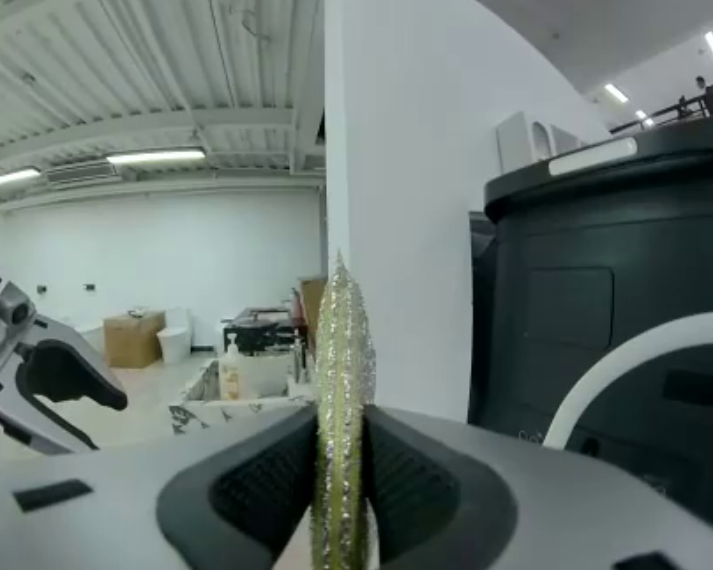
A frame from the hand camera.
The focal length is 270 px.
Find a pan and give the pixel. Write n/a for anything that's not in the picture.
n/a
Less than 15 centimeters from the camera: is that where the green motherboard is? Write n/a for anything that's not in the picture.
n/a
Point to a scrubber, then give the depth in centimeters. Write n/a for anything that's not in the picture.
337,360, 10.0 centimeters
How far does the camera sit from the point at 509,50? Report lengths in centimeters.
Maybe 172.3 centimeters.
